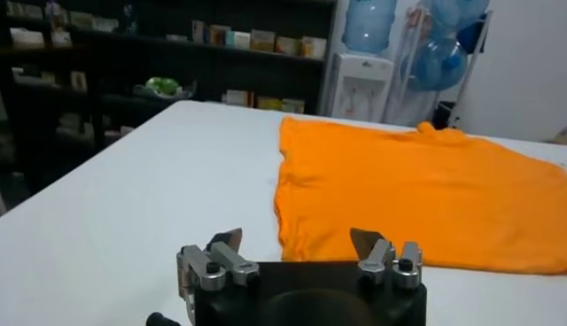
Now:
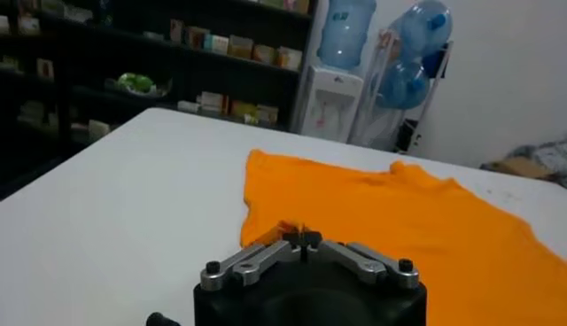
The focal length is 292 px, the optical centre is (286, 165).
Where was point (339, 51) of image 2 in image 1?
[366, 35]
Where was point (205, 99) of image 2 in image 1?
[231, 97]
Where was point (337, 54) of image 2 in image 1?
[364, 38]
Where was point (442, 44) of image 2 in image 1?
[479, 15]
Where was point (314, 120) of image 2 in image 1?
[342, 109]
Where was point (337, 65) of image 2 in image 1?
[364, 49]
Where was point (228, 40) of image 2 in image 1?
[249, 35]
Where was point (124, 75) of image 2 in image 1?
[151, 80]
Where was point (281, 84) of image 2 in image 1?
[305, 75]
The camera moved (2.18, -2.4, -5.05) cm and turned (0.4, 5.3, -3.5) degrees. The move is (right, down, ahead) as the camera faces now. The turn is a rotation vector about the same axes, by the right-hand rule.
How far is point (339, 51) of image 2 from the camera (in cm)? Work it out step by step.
Match in image 1: (366, 35)
Lens distortion: small
With the camera's turn undone = (366, 35) rotated by (-0.4, -5.3, 3.5) degrees = (345, 44)
Shift in y = 44 − 51 = -7 px, too small to triangulate
Depth by eye ≈ 168.7 cm
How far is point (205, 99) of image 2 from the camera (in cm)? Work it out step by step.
Match in image 1: (231, 97)
Lens distortion: small
With the camera's turn undone = (231, 97) rotated by (-0.4, -5.3, 3.5) degrees = (207, 94)
Shift in y = 94 − 99 = -5 px, too small to triangulate
Depth by eye ≈ 191.1 cm
